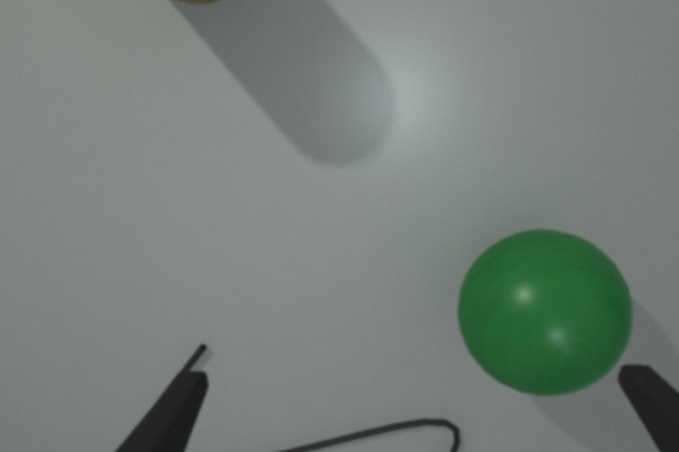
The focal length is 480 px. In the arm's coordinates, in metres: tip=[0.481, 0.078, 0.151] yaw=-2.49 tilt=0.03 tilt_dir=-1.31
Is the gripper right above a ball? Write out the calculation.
Ball: at (545, 312)
Where the gripper would land: (389, 220)
Offset right in the image: about 0.050 m
Offset up in the image: about -0.013 m
Image right, in the arm's axes = (cos(yaw), sin(yaw)) = (cos(-2.49), sin(-2.49)) = (-0.795, -0.606)
Image up, in the arm's axes = (-sin(yaw), cos(yaw)) = (0.606, -0.795)
Move = offset right * image right + offset up * image up = 0.050 * (-0.795, -0.606) + (-0.013) * (0.606, -0.795) = (-0.048, -0.020) m
Goal = tip + move = (0.481, 0.078) + (-0.048, -0.020) = (0.433, 0.058) m
Distance to move = sqrt((-0.048)^2 + (-0.020)^2) = 0.052 m
Lined up (within 0.02 m)? 0.052 >= 0.02, so no
